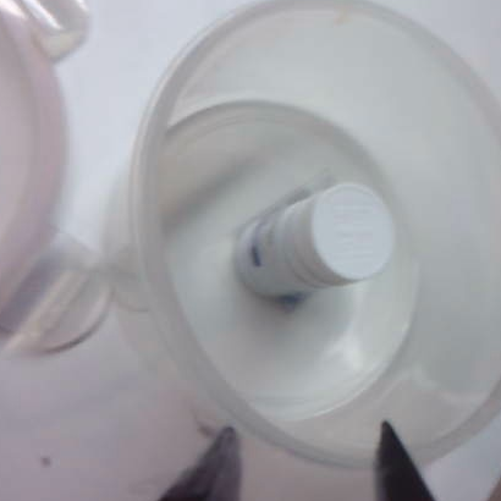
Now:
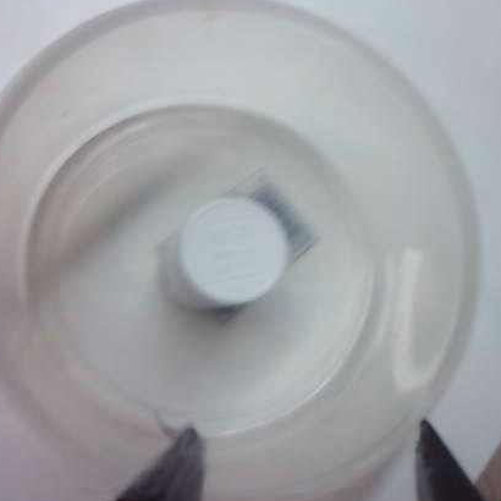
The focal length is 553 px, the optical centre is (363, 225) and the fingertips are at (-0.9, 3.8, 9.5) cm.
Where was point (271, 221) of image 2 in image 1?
[385, 209]
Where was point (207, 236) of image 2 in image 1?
[333, 214]
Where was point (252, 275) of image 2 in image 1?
[367, 256]
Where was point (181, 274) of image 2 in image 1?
[307, 247]
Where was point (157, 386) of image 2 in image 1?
[226, 365]
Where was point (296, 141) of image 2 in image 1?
[357, 150]
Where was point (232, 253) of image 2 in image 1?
[352, 234]
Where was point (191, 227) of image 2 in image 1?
[321, 204]
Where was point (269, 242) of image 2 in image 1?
[383, 228]
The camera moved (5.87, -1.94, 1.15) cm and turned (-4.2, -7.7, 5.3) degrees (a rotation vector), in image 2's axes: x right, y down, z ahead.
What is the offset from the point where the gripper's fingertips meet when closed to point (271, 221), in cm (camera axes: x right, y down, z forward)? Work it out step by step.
In image 1: (385, 209)
Lens distortion: small
Without the rotation = (385, 209) rotated by (4.2, 7.7, -5.3) degrees = (457, 162)
Disparity in x = 457 - 271 = 186 px
Pixels from centre = 457 - 363 = 94 px
Depth = (focal length * move right - pixels from centre * move ahead) / disparity = (553 * 5.87 - 94 * 1.15) / 186 = (3246.11 - 108.1) / 186 = 3138.01 / 186 = 16.9 cm
Right of the camera = (x - centre x) * depth / focal length = (271 - 363) * 16.9 / 553 = -2.8 cm
Down from the camera = (y - centre y) * depth / focal length = (221 - 225) * 16.9 / 553 = -0.1 cm
Offset = (right, down, depth) - fingertips = (-2.8, -0.1, 16.9) - (-0.9, 3.8, 9.5) = (-1.9, -3.9, 7.4) cm
Would closing now pinch that exact spot? no
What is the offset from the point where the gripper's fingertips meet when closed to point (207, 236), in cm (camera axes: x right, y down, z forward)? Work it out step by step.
In image 1: (333, 214)
Lens distortion: small
Without the rotation = (333, 214) rotated by (4.2, 7.7, -5.3) degrees = (405, 173)
Disparity in x = 405 - 207 = 198 px
Pixels from centre = 405 - 363 = 42 px
Depth = (focal length * move right - pixels from centre * move ahead) / disparity = (553 * 5.87 - 42 * 1.15) / 198 = (3246.11 - 48.3) / 198 = 3197.81 / 198 = 16.2 cm
Right of the camera = (x - centre x) * depth / focal length = (207 - 363) * 16.2 / 553 = -4.6 cm
Down from the camera = (y - centre y) * depth / focal length = (236 - 225) * 16.2 / 553 = 0.3 cm
Offset = (right, down, depth) - fingertips = (-4.6, 0.3, 16.2) - (-0.9, 3.8, 9.5) = (-3.7, -3.5, 6.7) cm
Would closing now pinch that exact spot? no
